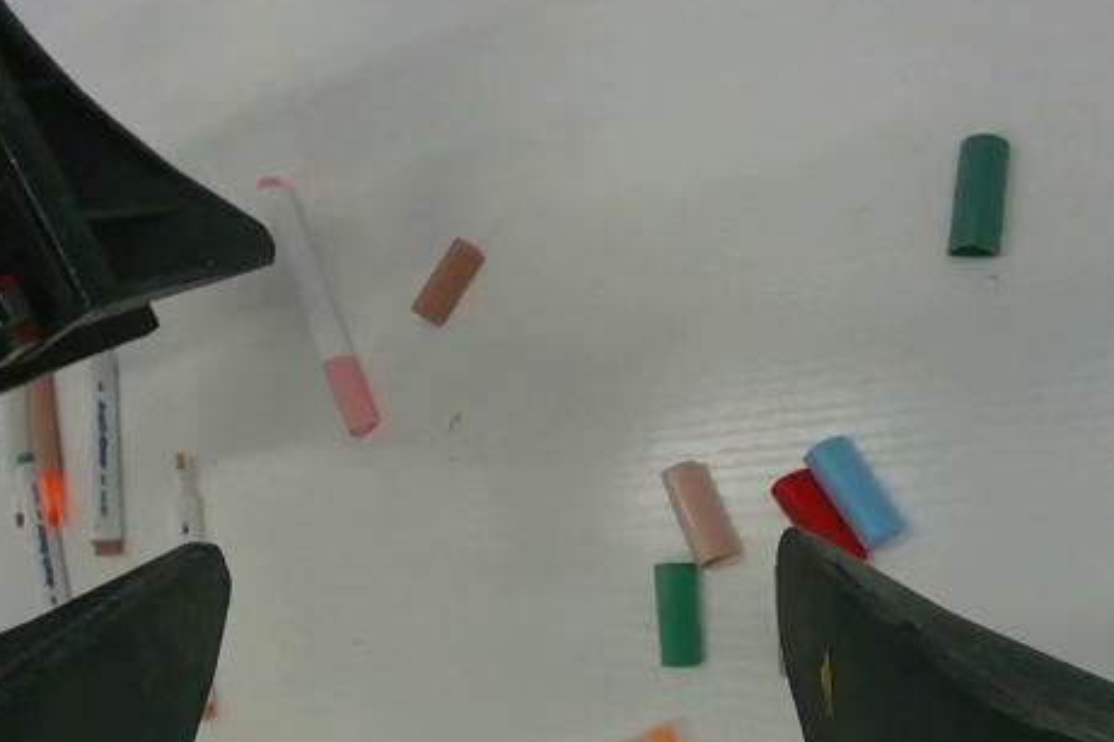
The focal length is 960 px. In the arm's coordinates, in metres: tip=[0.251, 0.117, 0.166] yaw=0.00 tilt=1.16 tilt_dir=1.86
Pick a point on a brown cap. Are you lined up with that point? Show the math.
Brown cap: pixel (711, 537)
Going straight down, the gripper lands at: (800, 589)
Offset right in the picture ≈ -0.024 m
Offset up in the picture ≈ 0.016 m
Picture right, in the arm's axes = (cos(yaw), sin(yaw)) = (cos(0.00), sin(0.00)) = (1.000, 0.000)
Picture up, in the arm's axes = (-sin(yaw), cos(yaw)) = (0.000, 1.000)
Move = offset right * picture right + offset up * picture up = -0.024 * (1.000, 0.000) + 0.016 * (0.000, 1.000) = (-0.024, 0.016) m
Goal = tip + move = (0.251, 0.117) + (-0.024, 0.016) = (0.227, 0.133) m
Length of the move = sqrt((-0.024)^2 + 0.016^2) = 0.029 m
Lined up (within 0.02 m)? 0.029 >= 0.02, so no
